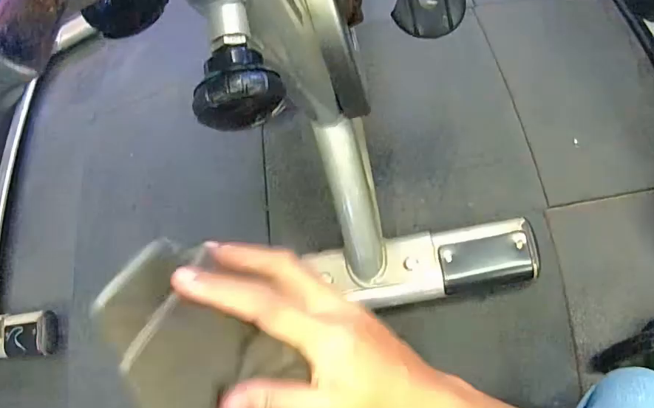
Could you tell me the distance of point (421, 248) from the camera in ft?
2.193

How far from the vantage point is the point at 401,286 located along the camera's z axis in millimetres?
651

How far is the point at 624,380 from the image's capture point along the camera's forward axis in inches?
13.89

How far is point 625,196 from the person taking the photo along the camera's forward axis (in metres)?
0.719

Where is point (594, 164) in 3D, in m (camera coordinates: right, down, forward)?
(0.503, -0.089, 0.751)

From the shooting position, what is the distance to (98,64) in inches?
48.41

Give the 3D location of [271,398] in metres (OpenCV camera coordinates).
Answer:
(-0.028, 0.098, 0.213)

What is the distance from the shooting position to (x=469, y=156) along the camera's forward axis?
0.801 m

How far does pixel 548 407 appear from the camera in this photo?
60.7cm

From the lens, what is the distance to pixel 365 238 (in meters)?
0.655

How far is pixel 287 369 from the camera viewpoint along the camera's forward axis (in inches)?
9.18

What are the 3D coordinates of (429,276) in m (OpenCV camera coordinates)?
(0.151, 0.106, 0.654)
